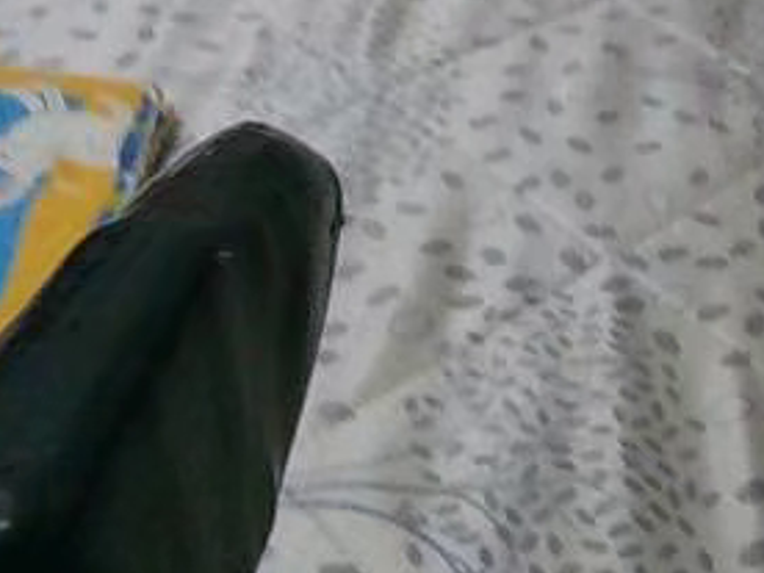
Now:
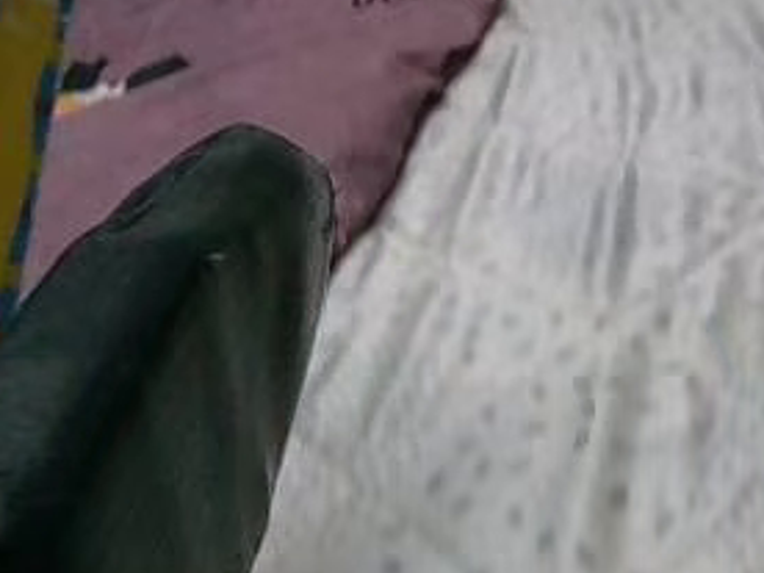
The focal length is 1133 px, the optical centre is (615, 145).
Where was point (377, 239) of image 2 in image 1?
out of view
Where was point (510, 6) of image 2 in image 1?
out of view
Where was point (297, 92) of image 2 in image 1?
out of view
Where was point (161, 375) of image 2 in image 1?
on the gripper
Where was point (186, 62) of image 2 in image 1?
out of view
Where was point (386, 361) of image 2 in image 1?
out of view
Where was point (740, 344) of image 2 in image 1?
[325, 11]
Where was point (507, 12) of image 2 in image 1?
out of view
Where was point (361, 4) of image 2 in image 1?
out of view
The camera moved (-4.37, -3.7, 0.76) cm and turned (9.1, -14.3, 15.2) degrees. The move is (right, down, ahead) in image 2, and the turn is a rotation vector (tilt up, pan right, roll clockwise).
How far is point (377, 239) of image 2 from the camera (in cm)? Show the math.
Same point in image 1: out of view, so can't triangulate
Depth by eye ≈ 51.2 cm
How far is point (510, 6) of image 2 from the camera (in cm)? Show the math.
Same point in image 1: out of view, so can't triangulate
Depth by eye ≈ 76.2 cm
